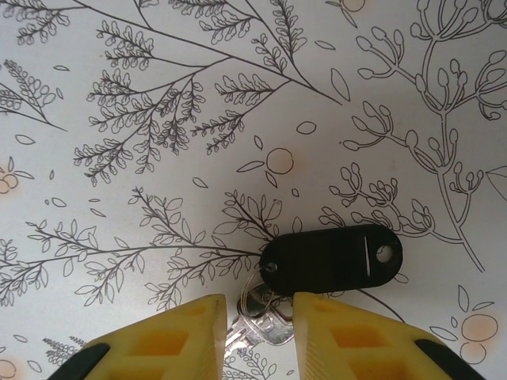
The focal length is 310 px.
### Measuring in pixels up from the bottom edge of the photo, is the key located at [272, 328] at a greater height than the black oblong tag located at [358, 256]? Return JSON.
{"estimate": "no"}

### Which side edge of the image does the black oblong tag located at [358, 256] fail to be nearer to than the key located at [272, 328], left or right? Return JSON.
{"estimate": "left"}

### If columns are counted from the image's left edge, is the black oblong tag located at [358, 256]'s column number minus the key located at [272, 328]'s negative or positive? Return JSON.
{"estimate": "positive"}

